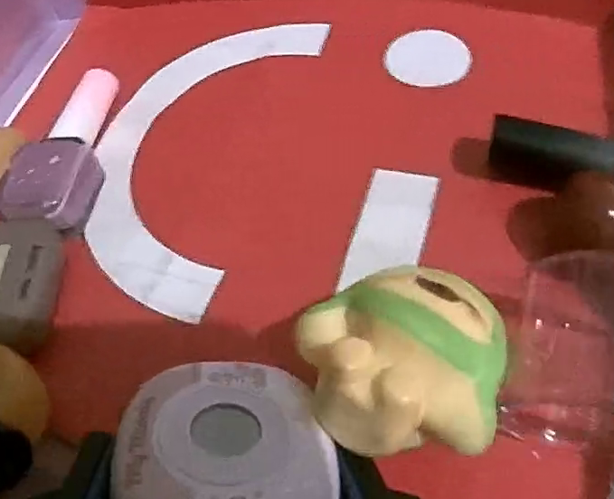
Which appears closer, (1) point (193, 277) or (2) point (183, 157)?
(1) point (193, 277)

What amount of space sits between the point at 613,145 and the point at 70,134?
18.4 centimetres

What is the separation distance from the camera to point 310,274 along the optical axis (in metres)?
0.159

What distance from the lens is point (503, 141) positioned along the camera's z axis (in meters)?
0.153

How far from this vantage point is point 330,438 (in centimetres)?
10.4

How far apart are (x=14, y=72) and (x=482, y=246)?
0.787ft

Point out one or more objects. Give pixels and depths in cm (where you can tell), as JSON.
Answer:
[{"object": "clear glass jar", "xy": [595, 347]}, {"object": "lilac rounded gadget", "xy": [225, 475], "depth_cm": 8.9}]

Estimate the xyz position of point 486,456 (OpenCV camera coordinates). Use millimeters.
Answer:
(45, 49, 123)

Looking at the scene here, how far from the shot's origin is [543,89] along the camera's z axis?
0.181m

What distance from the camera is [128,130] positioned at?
0.207 m

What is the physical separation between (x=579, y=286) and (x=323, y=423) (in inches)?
2.74

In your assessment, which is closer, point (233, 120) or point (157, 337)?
point (157, 337)

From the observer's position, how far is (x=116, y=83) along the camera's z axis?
0.213 metres

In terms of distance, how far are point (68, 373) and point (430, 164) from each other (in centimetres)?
13.0

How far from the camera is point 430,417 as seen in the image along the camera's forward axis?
98mm

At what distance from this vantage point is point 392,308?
0.338ft

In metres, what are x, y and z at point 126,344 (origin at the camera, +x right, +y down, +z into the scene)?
(-0.053, 0.028, 0.155)
